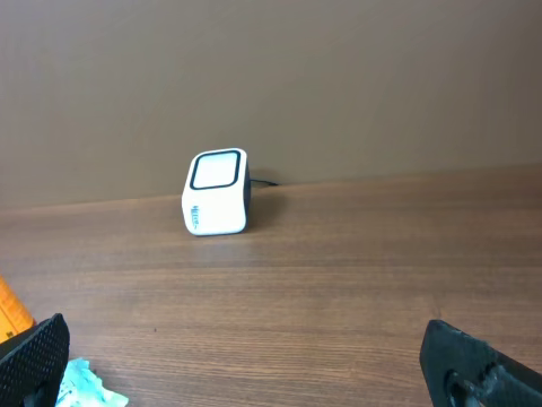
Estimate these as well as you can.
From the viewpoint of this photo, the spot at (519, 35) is 50.0 centimetres away.
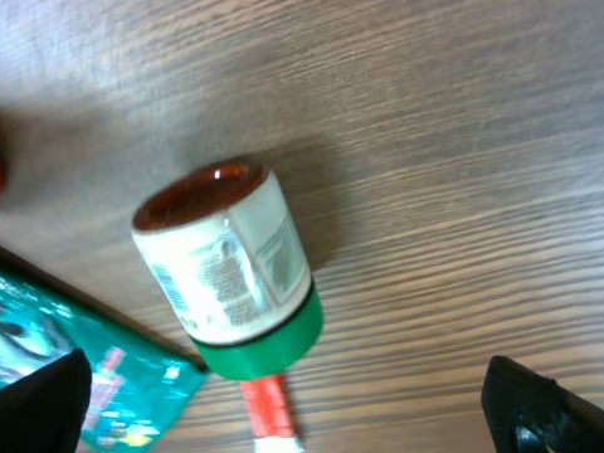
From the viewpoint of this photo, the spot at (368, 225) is 21.6 centimetres away.
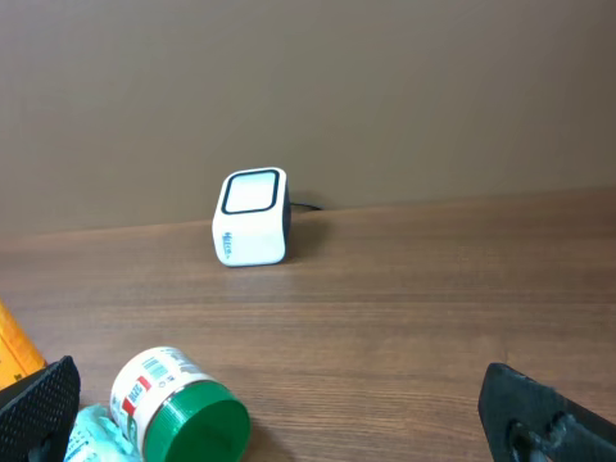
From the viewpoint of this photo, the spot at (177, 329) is 42.2 centimetres away.
